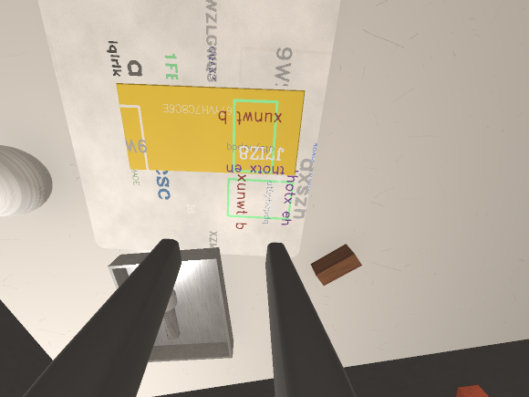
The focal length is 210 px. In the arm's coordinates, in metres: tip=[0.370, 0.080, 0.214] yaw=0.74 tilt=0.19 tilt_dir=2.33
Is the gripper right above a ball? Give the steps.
Ball: pixel (1, 181)
Spot straight below the gripper: (236, 188)
Error right in the image ~ -0.185 m
Error up in the image ~ 0.011 m
Image right, in the arm's axes = (cos(yaw), sin(yaw)) = (cos(0.74), sin(0.74)) = (0.738, 0.674)
Image up, in the arm's axes = (-sin(yaw), cos(yaw)) = (-0.674, 0.738)
Move = error right * image right + error up * image up = -0.185 * (0.738, 0.674) + 0.011 * (-0.674, 0.738) = (-0.144, -0.117) m
Target = tip + move = (0.370, 0.080) + (-0.144, -0.117) = (0.226, -0.037) m
Length of the move = sqrt((-0.144)**2 + (-0.117)**2) = 0.186 m
Lined up (within 0.02 m)? 0.186 >= 0.02, so no
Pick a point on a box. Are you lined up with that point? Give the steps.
Box: pixel (211, 128)
Spot straight below the gripper: (236, 188)
Error right in the image ~ -0.017 m
Error up in the image ~ 0.057 m
Image right, in the arm's axes = (cos(yaw), sin(yaw)) = (cos(0.74), sin(0.74)) = (0.738, 0.674)
Image up, in the arm's axes = (-sin(yaw), cos(yaw)) = (-0.674, 0.738)
Move = error right * image right + error up * image up = -0.017 * (0.738, 0.674) + 0.057 * (-0.674, 0.738) = (-0.051, 0.031) m
Target = tip + move = (0.370, 0.080) + (-0.051, 0.031) = (0.319, 0.111) m
Length of the move = sqrt((-0.051)**2 + 0.031**2) = 0.060 m
Lined up (within 0.02 m)? 0.060 >= 0.02, so no
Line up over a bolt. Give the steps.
Bolt: pixel (171, 318)
Spot straight below the gripper: (236, 188)
Error right in the image ~ -0.077 m
Error up in the image ~ -0.163 m
Image right, in the arm's axes = (cos(yaw), sin(yaw)) = (cos(0.74), sin(0.74)) = (0.738, 0.674)
Image up, in the arm's axes = (-sin(yaw), cos(yaw)) = (-0.674, 0.738)
Move = error right * image right + error up * image up = -0.077 * (0.738, 0.674) + (-0.163) * (-0.674, 0.738) = (0.053, -0.172) m
Target = tip + move = (0.370, 0.080) + (0.053, -0.172) = (0.423, -0.092) m
Length of the move = sqrt(0.053**2 + (-0.172)**2) = 0.180 m
Lined up to begin with (within 0.02 m)? 0.180 >= 0.02, so no
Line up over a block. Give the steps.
Block: pixel (336, 265)
Spot straight below the gripper: (236, 188)
Error right in the image ~ 0.110 m
Error up in the image ~ -0.075 m
Image right, in the arm's axes = (cos(yaw), sin(yaw)) = (cos(0.74), sin(0.74)) = (0.738, 0.674)
Image up, in the arm's axes = (-sin(yaw), cos(yaw)) = (-0.674, 0.738)
Move = error right * image right + error up * image up = 0.110 * (0.738, 0.674) + (-0.075) * (-0.674, 0.738) = (0.132, 0.019) m
Target = tip + move = (0.370, 0.080) + (0.132, 0.019) = (0.502, 0.099) m
Length of the move = sqrt(0.132**2 + 0.019**2) = 0.133 m
Lined up to begin with (within 0.02 m)? 0.133 >= 0.02, so no
